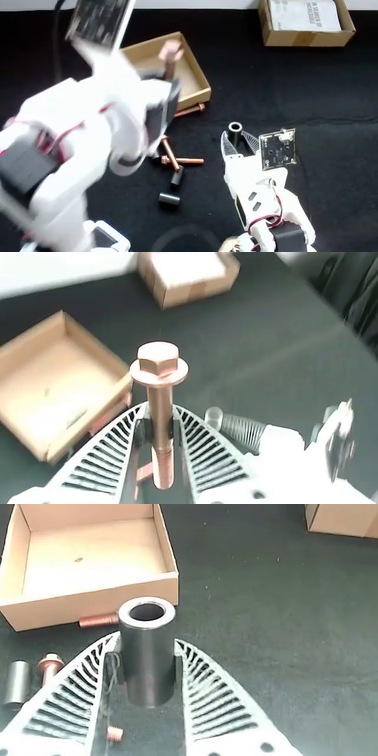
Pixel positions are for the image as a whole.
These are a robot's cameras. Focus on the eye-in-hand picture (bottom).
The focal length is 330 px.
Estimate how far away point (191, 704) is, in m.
0.09
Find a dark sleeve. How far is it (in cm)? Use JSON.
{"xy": [146, 655], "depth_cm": 11.0}
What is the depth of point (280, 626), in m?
0.30
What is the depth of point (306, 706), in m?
0.25
